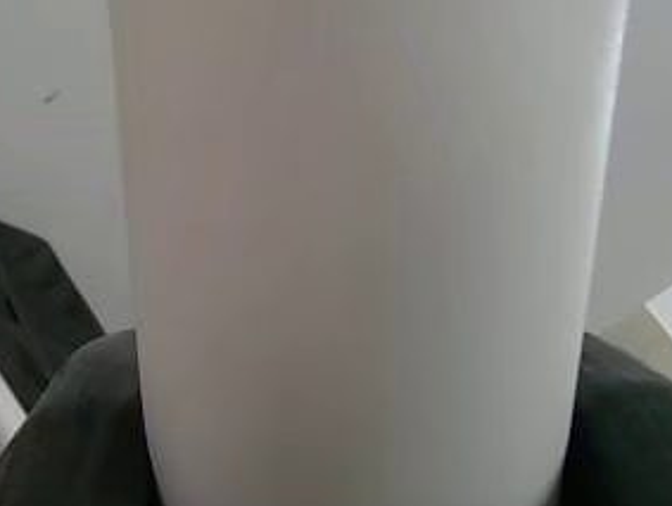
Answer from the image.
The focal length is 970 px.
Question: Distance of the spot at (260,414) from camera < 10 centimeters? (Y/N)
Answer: Y

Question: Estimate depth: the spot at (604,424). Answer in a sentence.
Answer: It's 7 centimeters away.

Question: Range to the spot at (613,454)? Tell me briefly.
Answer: Roughly 7 centimeters from the viewpoint.

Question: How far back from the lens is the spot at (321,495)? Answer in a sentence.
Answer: I'd say 6 centimeters.

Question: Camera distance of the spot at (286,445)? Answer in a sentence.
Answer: It's roughly 6 centimeters from the lens.

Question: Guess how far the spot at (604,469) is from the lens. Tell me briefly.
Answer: 7 centimeters, roughly.

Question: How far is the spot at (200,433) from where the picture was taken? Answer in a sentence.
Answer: The spot at (200,433) sits about 6 centimeters away.

